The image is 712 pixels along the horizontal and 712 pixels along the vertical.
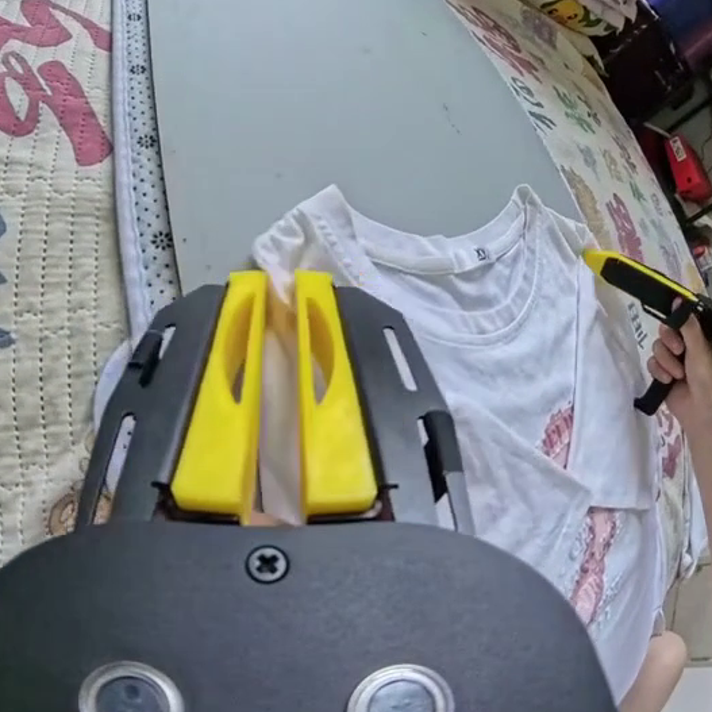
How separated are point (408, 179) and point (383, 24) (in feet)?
0.882

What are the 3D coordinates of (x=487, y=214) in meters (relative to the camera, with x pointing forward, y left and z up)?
(0.364, -0.139, 0.137)

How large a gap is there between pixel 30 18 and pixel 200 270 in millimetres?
303

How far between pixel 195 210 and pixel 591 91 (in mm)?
1342

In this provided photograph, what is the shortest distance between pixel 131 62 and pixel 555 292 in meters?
0.476

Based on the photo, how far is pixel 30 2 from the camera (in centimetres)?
14.9

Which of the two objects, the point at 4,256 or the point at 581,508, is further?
the point at 581,508

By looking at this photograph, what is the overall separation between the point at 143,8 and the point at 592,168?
807 millimetres

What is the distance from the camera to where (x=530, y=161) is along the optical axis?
454 millimetres

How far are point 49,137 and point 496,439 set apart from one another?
40.9 centimetres

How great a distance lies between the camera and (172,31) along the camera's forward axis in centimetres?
21.5

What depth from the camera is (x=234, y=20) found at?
251mm

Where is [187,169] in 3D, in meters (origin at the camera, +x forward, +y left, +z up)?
(0.208, 0.108, 0.119)

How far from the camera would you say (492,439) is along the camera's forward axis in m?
0.304

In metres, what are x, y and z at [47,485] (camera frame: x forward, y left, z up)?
(0.162, 0.163, -0.083)

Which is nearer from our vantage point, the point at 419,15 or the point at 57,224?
the point at 57,224

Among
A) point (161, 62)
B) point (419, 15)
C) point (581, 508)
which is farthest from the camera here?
point (419, 15)

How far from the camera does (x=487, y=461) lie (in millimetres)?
297

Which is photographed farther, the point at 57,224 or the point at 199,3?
the point at 199,3

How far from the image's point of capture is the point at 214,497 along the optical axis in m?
0.065

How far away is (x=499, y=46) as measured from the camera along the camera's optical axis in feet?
1.952

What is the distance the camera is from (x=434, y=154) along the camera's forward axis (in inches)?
13.44

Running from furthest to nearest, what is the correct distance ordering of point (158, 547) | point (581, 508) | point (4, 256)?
point (581, 508) → point (4, 256) → point (158, 547)
